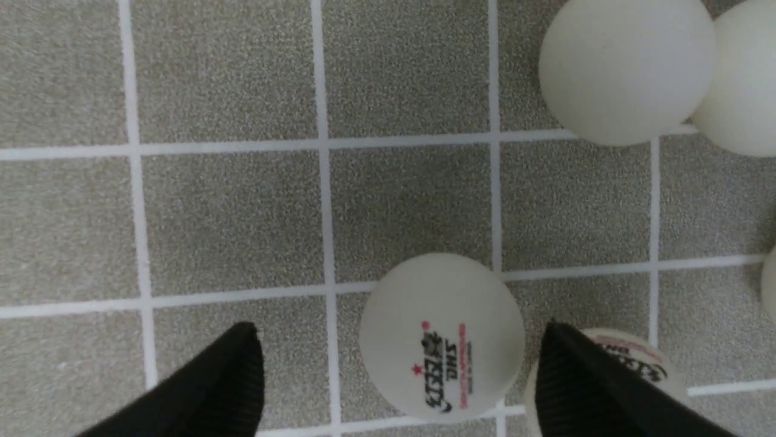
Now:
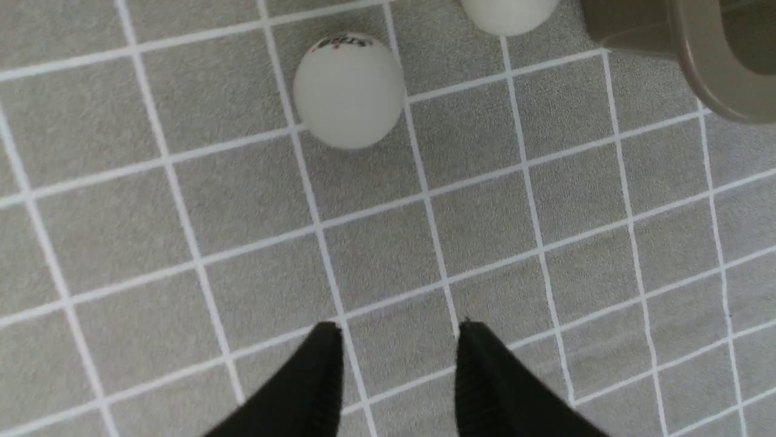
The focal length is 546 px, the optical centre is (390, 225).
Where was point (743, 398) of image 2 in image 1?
out of view
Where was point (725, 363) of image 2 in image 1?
out of view
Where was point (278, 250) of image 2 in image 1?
out of view
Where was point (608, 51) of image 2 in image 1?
out of view
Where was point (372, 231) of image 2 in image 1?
out of view
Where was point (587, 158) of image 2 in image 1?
out of view
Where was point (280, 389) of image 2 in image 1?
on the gripper
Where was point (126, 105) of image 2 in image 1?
[308, 346]
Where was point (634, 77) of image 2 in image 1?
out of view
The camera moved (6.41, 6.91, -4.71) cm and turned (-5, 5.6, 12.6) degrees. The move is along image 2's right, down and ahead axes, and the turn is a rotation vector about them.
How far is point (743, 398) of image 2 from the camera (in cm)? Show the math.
Same point in image 1: out of view, so can't triangulate
Depth: about 29.1 cm
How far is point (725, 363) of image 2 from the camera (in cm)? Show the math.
Same point in image 1: out of view, so can't triangulate
Depth: about 28.5 cm
